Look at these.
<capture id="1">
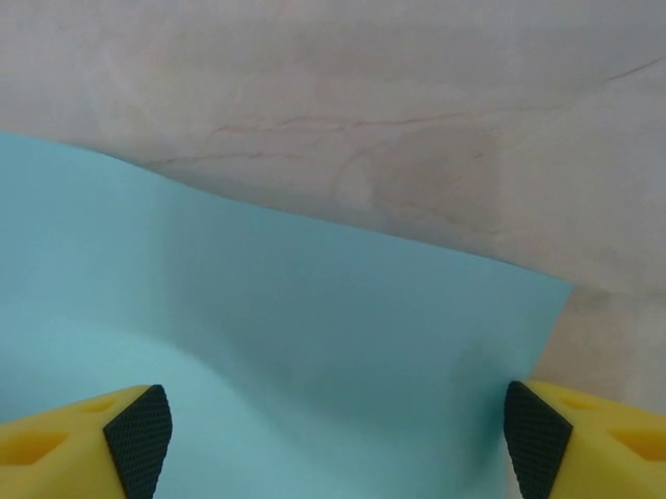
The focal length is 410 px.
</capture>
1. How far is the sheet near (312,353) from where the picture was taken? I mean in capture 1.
102 mm
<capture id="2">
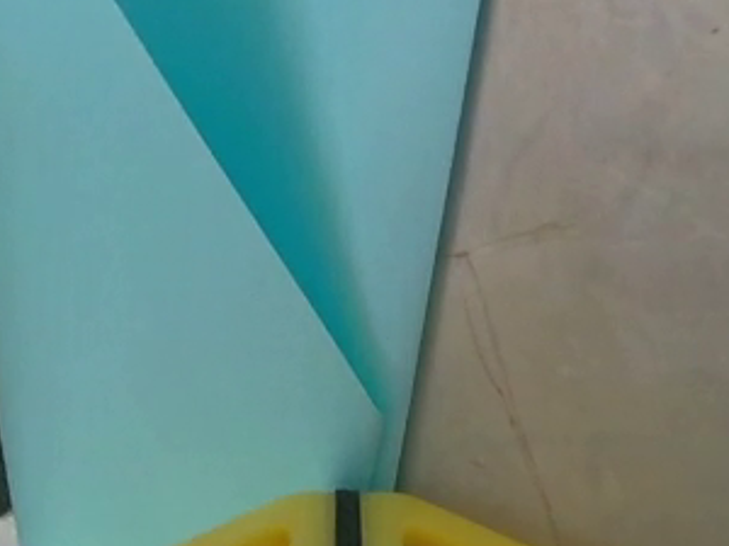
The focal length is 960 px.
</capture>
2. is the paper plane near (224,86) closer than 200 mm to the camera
yep
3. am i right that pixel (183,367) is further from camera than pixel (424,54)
yep
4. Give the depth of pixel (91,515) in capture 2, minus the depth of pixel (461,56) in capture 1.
42 mm
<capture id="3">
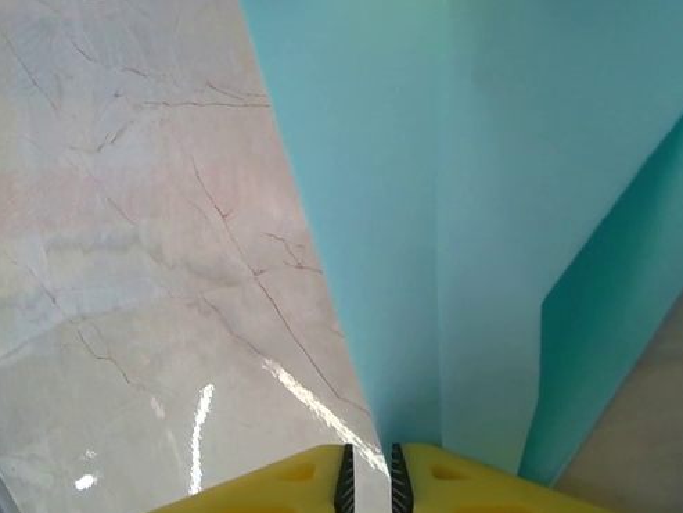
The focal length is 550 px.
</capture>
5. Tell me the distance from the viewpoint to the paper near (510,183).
73 mm
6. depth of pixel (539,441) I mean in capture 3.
76 mm
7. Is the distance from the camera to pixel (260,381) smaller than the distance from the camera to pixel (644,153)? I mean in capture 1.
nope
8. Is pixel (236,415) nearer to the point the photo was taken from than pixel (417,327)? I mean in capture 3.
nope
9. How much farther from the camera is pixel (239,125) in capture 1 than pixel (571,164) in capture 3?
29 mm
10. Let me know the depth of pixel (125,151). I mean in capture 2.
107 mm
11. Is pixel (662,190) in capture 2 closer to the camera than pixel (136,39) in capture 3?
yep
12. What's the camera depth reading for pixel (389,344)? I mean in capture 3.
92 mm
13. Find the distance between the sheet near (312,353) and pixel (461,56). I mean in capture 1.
75 mm
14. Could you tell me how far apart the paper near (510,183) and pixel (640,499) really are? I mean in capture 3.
45 mm
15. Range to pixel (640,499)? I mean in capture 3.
68 mm
